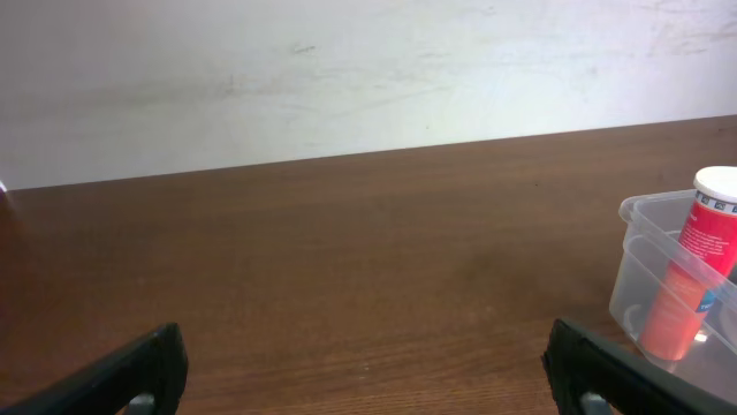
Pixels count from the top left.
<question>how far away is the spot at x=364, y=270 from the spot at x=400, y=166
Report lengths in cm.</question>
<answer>around 24.0 centimeters</answer>
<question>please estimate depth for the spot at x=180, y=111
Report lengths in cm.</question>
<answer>around 58.6 centimeters</answer>
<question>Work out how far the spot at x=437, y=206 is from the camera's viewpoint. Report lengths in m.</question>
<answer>around 0.465 meters</answer>
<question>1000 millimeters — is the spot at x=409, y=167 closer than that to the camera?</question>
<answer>yep</answer>
